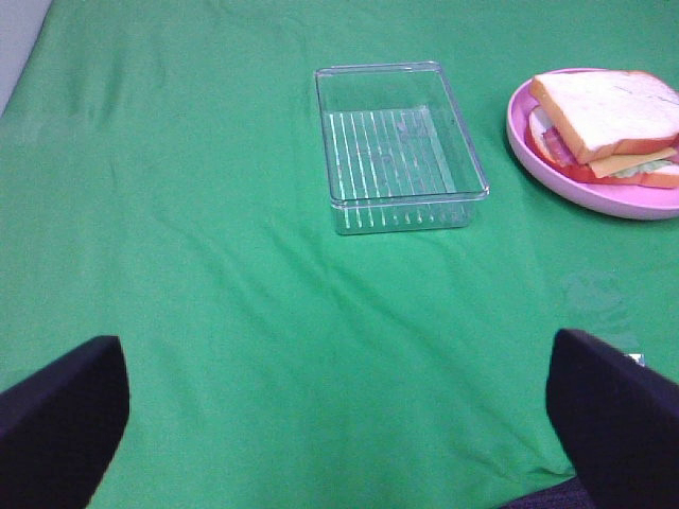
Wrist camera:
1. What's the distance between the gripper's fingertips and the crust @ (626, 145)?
The distance separating the crust @ (626, 145) from the fingertips is 17.7 inches.
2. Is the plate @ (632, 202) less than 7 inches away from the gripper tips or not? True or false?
false
